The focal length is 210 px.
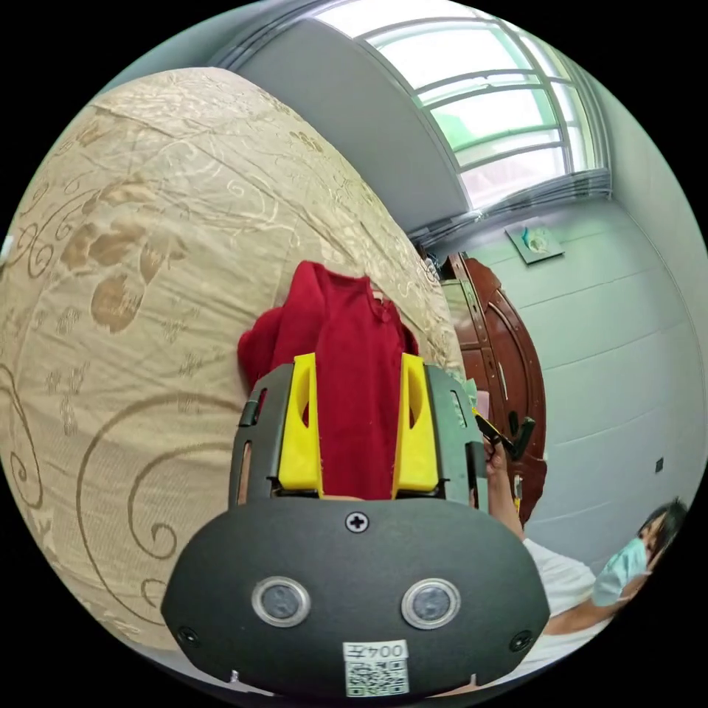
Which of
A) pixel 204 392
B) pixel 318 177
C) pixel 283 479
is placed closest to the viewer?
pixel 283 479

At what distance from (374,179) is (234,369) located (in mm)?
2063

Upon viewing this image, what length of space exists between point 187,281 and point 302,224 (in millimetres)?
361

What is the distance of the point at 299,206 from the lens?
1.592 feet

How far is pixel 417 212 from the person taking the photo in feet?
5.88

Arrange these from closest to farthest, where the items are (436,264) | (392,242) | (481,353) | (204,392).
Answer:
(204,392) → (392,242) → (481,353) → (436,264)

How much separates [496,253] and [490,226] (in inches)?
15.76

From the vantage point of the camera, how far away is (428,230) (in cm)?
194.9

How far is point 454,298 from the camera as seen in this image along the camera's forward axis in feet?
5.37

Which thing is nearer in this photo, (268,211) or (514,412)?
(268,211)

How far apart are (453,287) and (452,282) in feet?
0.22

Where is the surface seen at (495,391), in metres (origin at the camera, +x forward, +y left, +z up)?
(1.238, -0.956, -0.209)

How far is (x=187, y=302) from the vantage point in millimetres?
237

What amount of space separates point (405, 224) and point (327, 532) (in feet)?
8.14

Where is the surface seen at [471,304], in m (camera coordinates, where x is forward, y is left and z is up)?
(1.551, -0.958, 0.472)

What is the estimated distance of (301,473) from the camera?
0.207ft

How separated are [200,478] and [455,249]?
2.70 meters

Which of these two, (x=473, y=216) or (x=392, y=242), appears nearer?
(x=392, y=242)

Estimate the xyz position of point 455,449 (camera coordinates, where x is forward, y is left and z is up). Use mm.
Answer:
(69, -37, -33)

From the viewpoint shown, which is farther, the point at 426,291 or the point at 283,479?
the point at 426,291

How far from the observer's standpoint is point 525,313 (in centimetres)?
141.0

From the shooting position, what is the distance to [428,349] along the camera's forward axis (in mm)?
1062

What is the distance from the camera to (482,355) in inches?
53.49
